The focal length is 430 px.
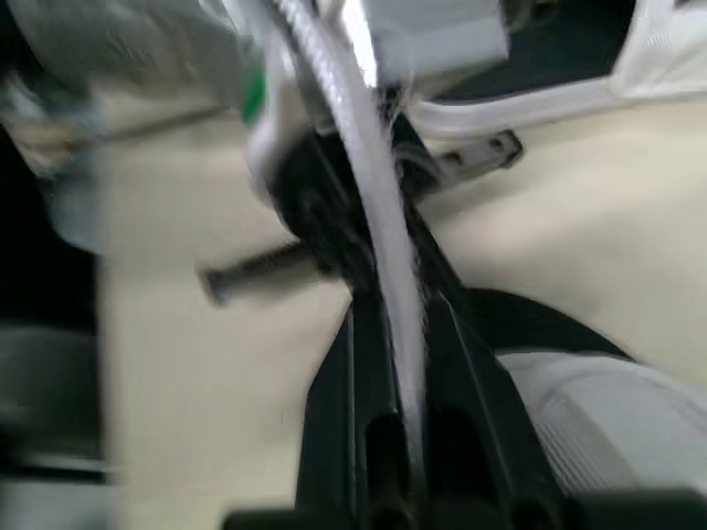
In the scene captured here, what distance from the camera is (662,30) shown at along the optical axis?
208 millimetres

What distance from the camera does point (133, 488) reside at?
0.149m

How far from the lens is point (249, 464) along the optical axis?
15.2cm

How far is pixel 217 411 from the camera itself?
0.162m

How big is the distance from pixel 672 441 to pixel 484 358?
83mm

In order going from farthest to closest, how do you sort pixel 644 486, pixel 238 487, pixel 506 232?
1. pixel 506 232
2. pixel 238 487
3. pixel 644 486

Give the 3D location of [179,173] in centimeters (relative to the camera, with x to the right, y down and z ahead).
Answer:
(-9.3, -5.0, 22.6)

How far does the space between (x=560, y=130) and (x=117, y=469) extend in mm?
261

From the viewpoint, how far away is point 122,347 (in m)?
0.176

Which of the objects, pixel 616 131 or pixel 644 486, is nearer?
pixel 644 486

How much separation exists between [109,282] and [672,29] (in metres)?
0.293

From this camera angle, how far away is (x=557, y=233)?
0.653ft

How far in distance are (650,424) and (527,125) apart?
17.1cm

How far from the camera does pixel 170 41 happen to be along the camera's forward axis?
156mm

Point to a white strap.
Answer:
[371,210]

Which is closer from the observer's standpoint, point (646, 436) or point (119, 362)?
point (646, 436)

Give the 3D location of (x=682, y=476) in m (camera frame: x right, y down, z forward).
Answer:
(0.082, 0.053, 0.108)

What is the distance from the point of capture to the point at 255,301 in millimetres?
183
